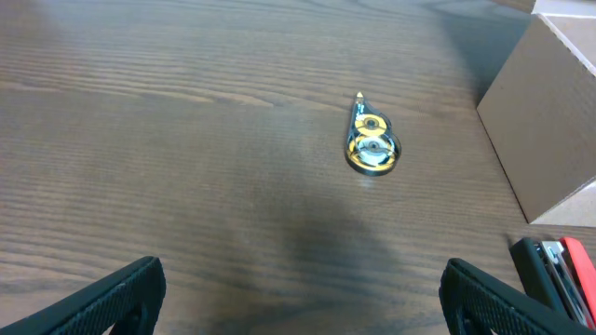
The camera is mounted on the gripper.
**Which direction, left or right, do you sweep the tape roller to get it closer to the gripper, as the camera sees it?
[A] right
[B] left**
B

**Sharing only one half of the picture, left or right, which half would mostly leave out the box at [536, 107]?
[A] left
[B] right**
A

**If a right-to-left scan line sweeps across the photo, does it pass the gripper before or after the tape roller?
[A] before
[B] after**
B

